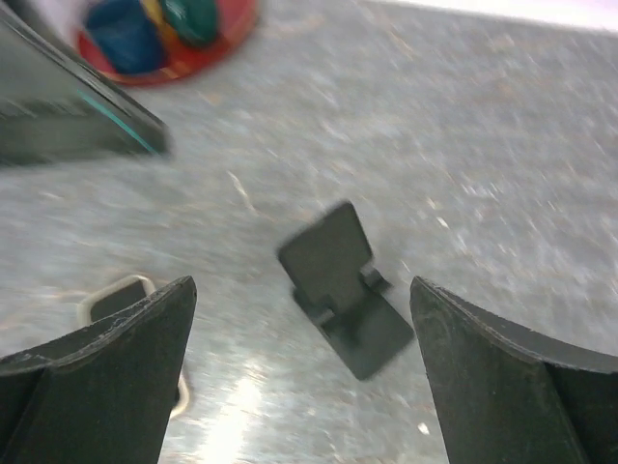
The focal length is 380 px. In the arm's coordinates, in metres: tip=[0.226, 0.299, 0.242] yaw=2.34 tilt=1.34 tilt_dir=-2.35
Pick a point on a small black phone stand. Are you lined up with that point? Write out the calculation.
Small black phone stand: at (326, 258)
Spot straight below the gripper: (334, 367)
Offset right in the image ~ 0.003 m
Offset up in the image ~ 0.064 m
Image right, in the arm's axes = (cos(yaw), sin(yaw)) = (cos(2.34), sin(2.34)) = (-0.696, 0.718)
Image up, in the arm's axes = (-sin(yaw), cos(yaw)) = (-0.718, -0.696)
Move = offset right * image right + offset up * image up = 0.003 * (-0.696, 0.718) + 0.064 * (-0.718, -0.696) = (-0.048, -0.042) m
New position = tip + move = (0.226, 0.299) + (-0.048, -0.042) = (0.178, 0.257) m
Distance to move = sqrt((-0.048)**2 + (-0.042)**2) = 0.064 m
Lined up (within 0.02 m)? 0.064 >= 0.02, so no
